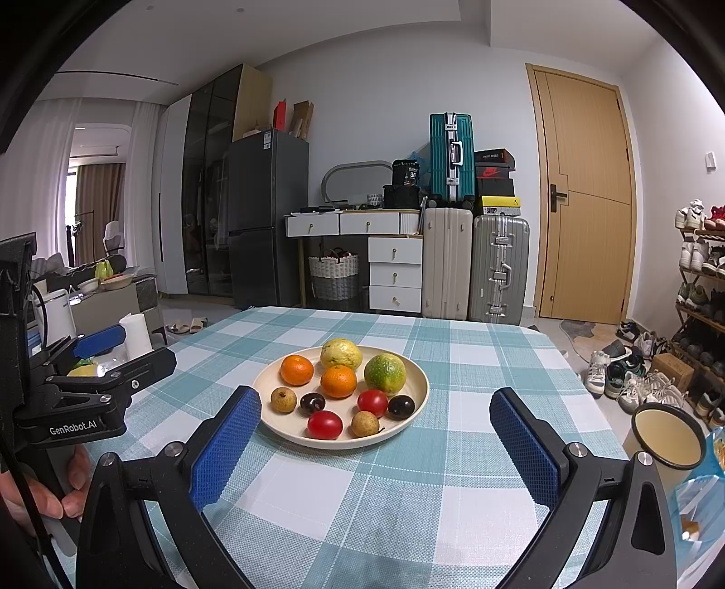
Input: Relative to the camera, is the cream plate at (419, 385) nearer than pixel (478, 432)?
Output: no
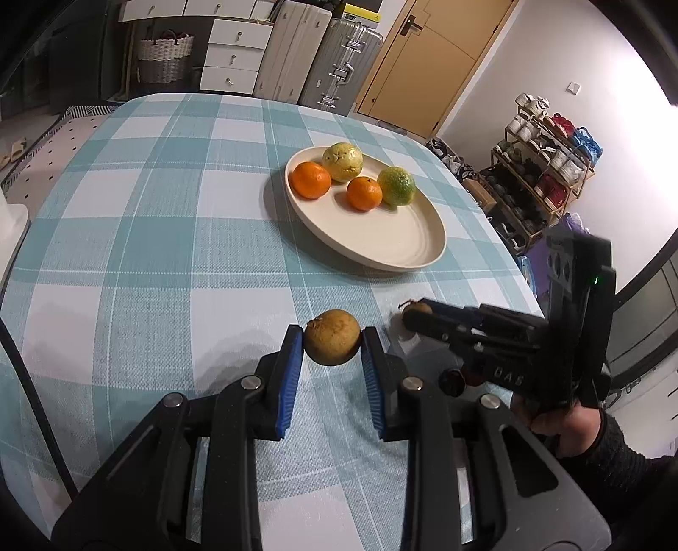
Input: Relative to the camera, is pixel (212, 323) nearer than the brownish round fruit at (333, 342)?
Output: no
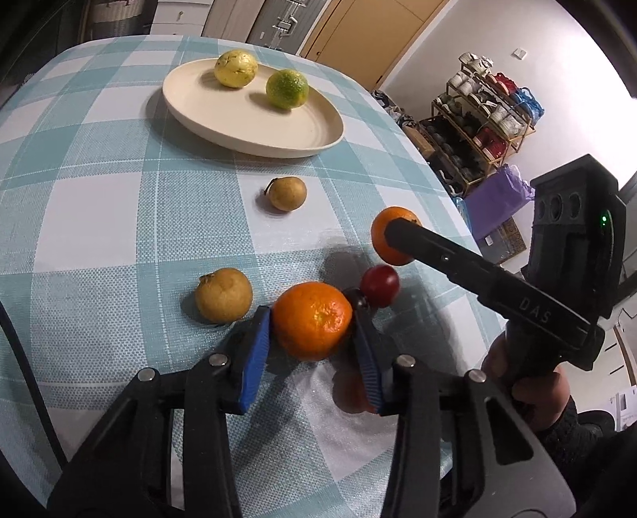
Input: Relative to the camera, is the red fruit at (380, 286) nearer than the shoe rack at (475, 127)?
Output: yes
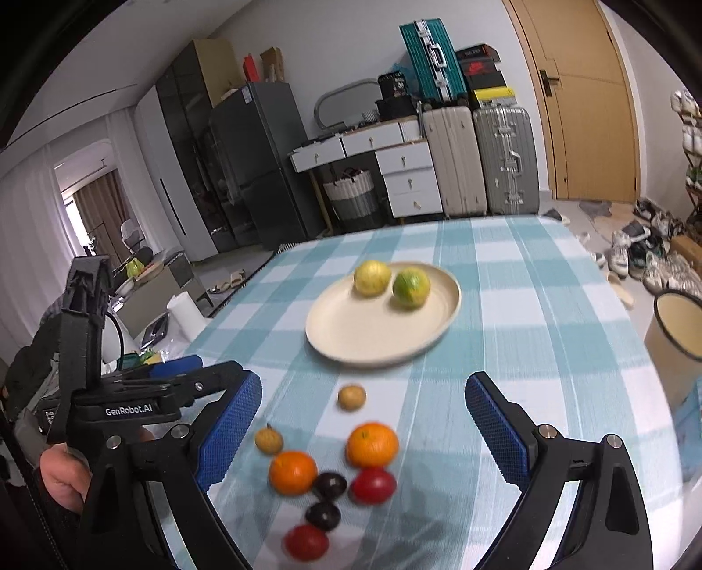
Input: Relative to the camera, is the yellow fruit at (372, 277) nearer than the teal-and-white checked tablecloth at (527, 316)?
Output: no
